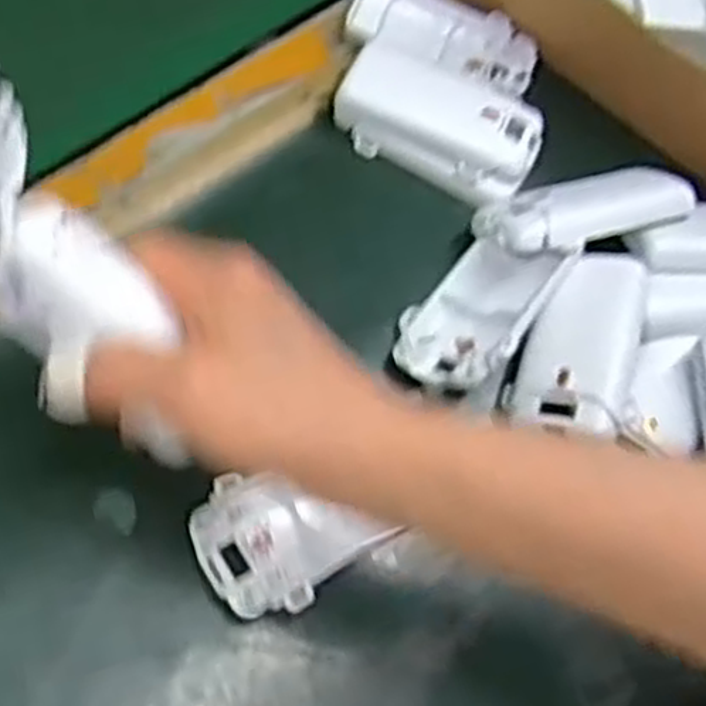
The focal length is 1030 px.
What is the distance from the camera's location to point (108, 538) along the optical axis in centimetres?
39.1

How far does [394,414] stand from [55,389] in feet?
0.331

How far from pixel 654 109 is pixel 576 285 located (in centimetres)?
12.0

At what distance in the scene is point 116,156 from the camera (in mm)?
458

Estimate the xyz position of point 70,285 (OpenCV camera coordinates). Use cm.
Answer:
(-8.6, -2.1, 30.6)

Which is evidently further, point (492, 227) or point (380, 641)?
point (492, 227)

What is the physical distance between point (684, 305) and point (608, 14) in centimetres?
13.8

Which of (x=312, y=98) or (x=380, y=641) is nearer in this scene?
(x=380, y=641)

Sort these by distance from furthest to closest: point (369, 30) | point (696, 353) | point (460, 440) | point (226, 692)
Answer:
1. point (369, 30)
2. point (696, 353)
3. point (226, 692)
4. point (460, 440)

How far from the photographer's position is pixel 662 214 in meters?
0.500

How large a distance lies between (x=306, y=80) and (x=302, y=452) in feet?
0.848

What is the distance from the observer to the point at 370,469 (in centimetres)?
30.5

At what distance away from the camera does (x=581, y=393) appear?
435 millimetres

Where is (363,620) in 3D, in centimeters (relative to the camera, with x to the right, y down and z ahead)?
(0.2, 9.8, 40.6)

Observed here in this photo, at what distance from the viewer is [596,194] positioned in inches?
20.81

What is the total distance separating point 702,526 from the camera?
308mm

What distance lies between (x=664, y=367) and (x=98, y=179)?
0.256 meters

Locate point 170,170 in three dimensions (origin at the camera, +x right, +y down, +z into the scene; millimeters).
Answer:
(-84, -84, 463)

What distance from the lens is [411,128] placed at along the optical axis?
48.4 centimetres

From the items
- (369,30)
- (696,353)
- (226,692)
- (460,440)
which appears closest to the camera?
(460,440)

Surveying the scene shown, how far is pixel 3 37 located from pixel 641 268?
0.321 m

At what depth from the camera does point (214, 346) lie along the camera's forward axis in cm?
29.5

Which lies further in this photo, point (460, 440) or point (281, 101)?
point (281, 101)
